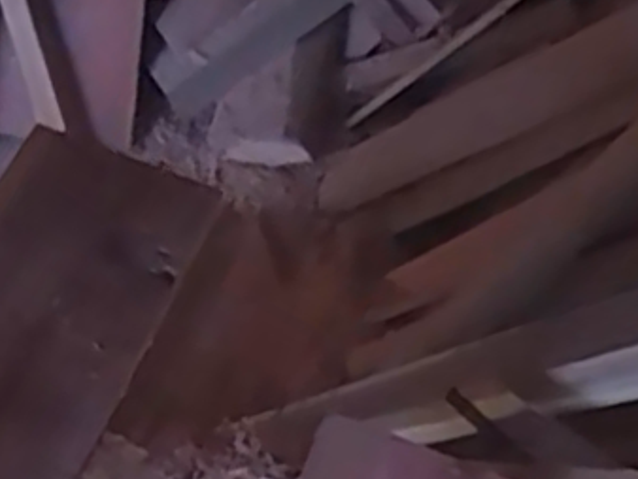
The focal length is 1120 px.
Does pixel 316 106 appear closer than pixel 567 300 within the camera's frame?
No

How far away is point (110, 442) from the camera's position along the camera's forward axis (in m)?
0.543

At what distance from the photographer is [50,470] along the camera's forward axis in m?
0.511

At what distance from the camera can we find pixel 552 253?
1122 millimetres

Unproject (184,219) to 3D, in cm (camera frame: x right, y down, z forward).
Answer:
(-7.1, -1.0, 58.8)

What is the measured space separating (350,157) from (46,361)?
0.867 m

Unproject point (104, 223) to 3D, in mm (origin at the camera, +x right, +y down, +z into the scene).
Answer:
(-111, -8, 575)

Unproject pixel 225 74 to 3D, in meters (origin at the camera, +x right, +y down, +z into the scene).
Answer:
(-0.112, -0.199, 1.336)

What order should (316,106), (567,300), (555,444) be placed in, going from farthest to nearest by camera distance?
(316,106), (567,300), (555,444)

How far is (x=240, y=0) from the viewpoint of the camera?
1.300 meters

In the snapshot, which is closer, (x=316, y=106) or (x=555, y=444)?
(x=555, y=444)

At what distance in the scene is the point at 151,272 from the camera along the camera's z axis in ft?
1.888

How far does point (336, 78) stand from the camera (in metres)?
1.412

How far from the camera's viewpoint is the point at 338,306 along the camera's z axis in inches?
51.29

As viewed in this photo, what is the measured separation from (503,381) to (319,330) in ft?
1.906

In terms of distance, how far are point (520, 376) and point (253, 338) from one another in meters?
0.650

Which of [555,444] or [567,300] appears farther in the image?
[567,300]

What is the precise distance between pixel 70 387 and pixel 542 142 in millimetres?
730

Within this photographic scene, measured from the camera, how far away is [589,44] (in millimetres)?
1134

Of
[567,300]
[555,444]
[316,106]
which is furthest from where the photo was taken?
[316,106]

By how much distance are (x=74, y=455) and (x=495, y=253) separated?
72.4 cm

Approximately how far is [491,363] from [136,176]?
282 millimetres

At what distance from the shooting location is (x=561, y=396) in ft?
2.273
